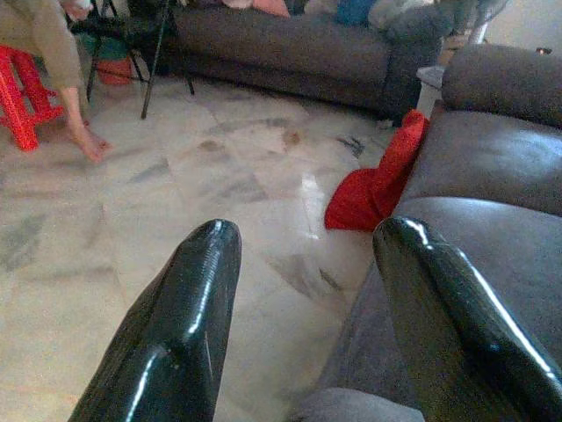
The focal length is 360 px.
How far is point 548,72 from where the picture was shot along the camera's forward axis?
962 mm

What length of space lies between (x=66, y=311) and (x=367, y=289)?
0.774m

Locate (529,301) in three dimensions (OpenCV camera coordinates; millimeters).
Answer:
(314, 117, 461)

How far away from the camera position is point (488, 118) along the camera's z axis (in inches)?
35.33

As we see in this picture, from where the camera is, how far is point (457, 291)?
0.064 m

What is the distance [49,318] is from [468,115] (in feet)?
3.797

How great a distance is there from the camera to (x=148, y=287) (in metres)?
0.069

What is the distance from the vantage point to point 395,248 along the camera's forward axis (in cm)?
8.9

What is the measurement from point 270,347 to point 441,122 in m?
0.698

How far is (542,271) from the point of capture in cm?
50.9

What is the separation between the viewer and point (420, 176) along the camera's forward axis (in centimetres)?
76.2

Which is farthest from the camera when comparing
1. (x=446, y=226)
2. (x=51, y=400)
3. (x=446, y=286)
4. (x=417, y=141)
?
(x=417, y=141)

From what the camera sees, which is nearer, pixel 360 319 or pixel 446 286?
pixel 446 286

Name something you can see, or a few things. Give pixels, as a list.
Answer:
- red stool (22, 98)

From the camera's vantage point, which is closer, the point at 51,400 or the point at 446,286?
the point at 446,286

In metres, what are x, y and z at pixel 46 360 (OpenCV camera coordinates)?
(-0.532, 0.335, 0.792)

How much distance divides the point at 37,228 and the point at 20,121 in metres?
0.526

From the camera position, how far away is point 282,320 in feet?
2.968
